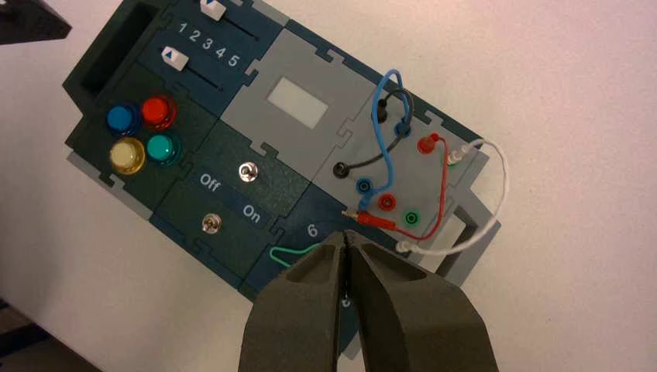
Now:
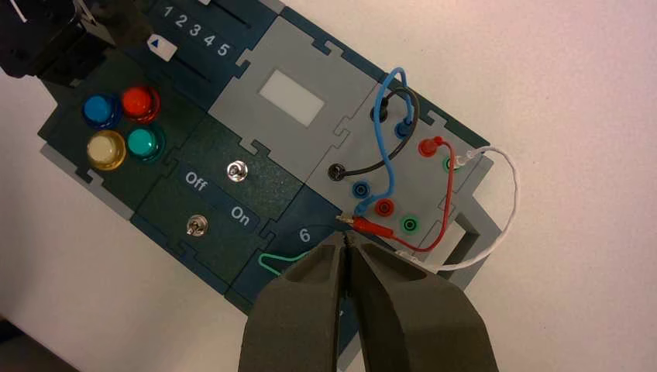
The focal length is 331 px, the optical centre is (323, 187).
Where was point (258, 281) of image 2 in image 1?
[269, 274]
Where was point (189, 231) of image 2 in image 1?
[204, 228]
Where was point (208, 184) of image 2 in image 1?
[221, 185]
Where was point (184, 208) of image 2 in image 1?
[199, 208]
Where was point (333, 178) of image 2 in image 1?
[338, 176]
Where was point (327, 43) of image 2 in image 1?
[329, 52]
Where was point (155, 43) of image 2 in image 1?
[168, 55]
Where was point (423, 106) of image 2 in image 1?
[419, 106]
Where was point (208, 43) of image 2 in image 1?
[220, 55]
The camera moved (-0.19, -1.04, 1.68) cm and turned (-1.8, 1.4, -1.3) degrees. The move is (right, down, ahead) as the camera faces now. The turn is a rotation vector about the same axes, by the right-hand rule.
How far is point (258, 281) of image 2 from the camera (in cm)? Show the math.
Same point in image 1: (269, 274)
Lens distortion: small
With the camera's turn undone = (269, 274) rotated by (1.8, -1.4, 1.3) degrees = (259, 262)
Shift in y = 262 - 281 = -19 px
Pixels from centre = 262 - 187 = 75 px
Depth = (focal length · move down - pixels from centre · move ahead) / shift = (331 · (-1.04) - 75 · 1.68) / (-19) = (-344.24 - 126) / (-19) = -470.24 / (-19) = 24.7 cm
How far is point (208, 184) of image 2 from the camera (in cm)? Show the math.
Same point in image 1: (221, 185)
Lens distortion: small
With the camera's turn undone = (221, 185) rotated by (1.8, -1.4, 1.3) degrees = (212, 172)
Shift in y = 172 - 184 = -12 px
Pixels from centre = 172 - 187 = -15 px
Depth = (focal length · move down - pixels from centre · move ahead) / shift = (331 · (-1.04) - (-15) · 1.68) / (-12) = (-344.24 - (-25.2)) / (-12) = -319.04 / (-12) = 26.6 cm
